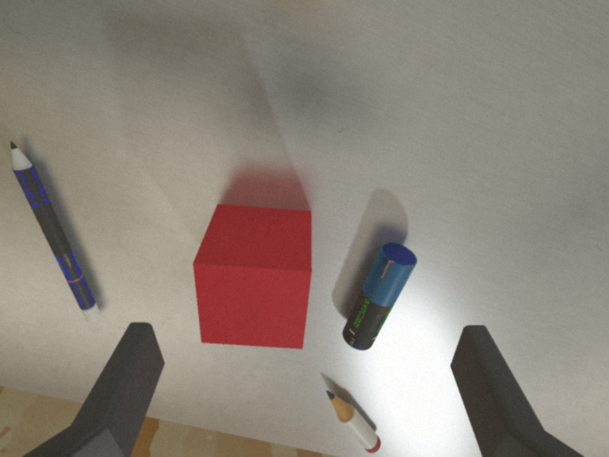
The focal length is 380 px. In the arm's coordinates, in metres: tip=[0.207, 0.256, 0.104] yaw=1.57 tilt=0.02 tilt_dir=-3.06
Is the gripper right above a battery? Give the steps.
Battery: at (379, 294)
Going straight down, the gripper lands at: (308, 187)
Error right in the picture: about 0.039 m
Error up in the picture: about -0.056 m
Picture right, in the arm's axes = (cos(yaw), sin(yaw)) = (cos(1.57), sin(1.57)) = (0.001, 1.000)
Picture up, in the arm's axes = (-sin(yaw), cos(yaw)) = (-1.000, 0.001)
Move = error right * picture right + error up * picture up = 0.039 * (0.001, 1.000) + (-0.056) * (-1.000, 0.001) = (0.056, 0.039) m
New position = tip + move = (0.207, 0.256) + (0.056, 0.039) = (0.263, 0.295) m
Length of the move = sqrt(0.056^2 + 0.039^2) = 0.068 m
Lined up (within 0.02 m)? 0.068 >= 0.02, so no
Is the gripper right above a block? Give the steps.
Block: at (255, 277)
Going straight down, the gripper lands at: (308, 187)
Error right in the picture: about -0.023 m
Error up in the picture: about -0.017 m
Picture right, in the arm's axes = (cos(yaw), sin(yaw)) = (cos(1.57), sin(1.57)) = (0.001, 1.000)
Picture up, in the arm's axes = (-sin(yaw), cos(yaw)) = (-1.000, 0.001)
Move = error right * picture right + error up * picture up = -0.023 * (0.001, 1.000) + (-0.017) * (-1.000, 0.001) = (0.017, -0.023) m
New position = tip + move = (0.207, 0.256) + (0.017, -0.023) = (0.224, 0.233) m
Length of the move = sqrt(0.017^2 + (-0.023)^2) = 0.029 m
Lined up (within 0.02 m)? 0.029 >= 0.02, so no
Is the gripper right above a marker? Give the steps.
Marker: at (355, 424)
Going straight down, the gripper lands at: (308, 187)
Error right in the picture: about 0.037 m
Error up in the picture: about -0.198 m
Picture right, in the arm's axes = (cos(yaw), sin(yaw)) = (cos(1.57), sin(1.57)) = (0.001, 1.000)
Picture up, in the arm's axes = (-sin(yaw), cos(yaw)) = (-1.000, 0.001)
Move = error right * picture right + error up * picture up = 0.037 * (0.001, 1.000) + (-0.198) * (-1.000, 0.001) = (0.198, 0.037) m
New position = tip + move = (0.207, 0.256) + (0.198, 0.037) = (0.405, 0.293) m
Length of the move = sqrt(0.198^2 + 0.037^2) = 0.201 m
Lined up (within 0.02 m)? 0.201 >= 0.02, so no
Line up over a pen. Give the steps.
Pen: at (53, 233)
Going straight down, the gripper lands at: (308, 187)
Error right in the picture: about -0.138 m
Error up in the picture: about -0.024 m
Picture right, in the arm's axes = (cos(yaw), sin(yaw)) = (cos(1.57), sin(1.57)) = (0.001, 1.000)
Picture up, in the arm's axes = (-sin(yaw), cos(yaw)) = (-1.000, 0.001)
Move = error right * picture right + error up * picture up = -0.138 * (0.001, 1.000) + (-0.024) * (-1.000, 0.001) = (0.024, -0.138) m
New position = tip + move = (0.207, 0.256) + (0.024, -0.138) = (0.231, 0.118) m
Length of the move = sqrt(0.024^2 + (-0.138)^2) = 0.140 m
Lined up before moving (within 0.02 m)? 0.140 >= 0.02, so no
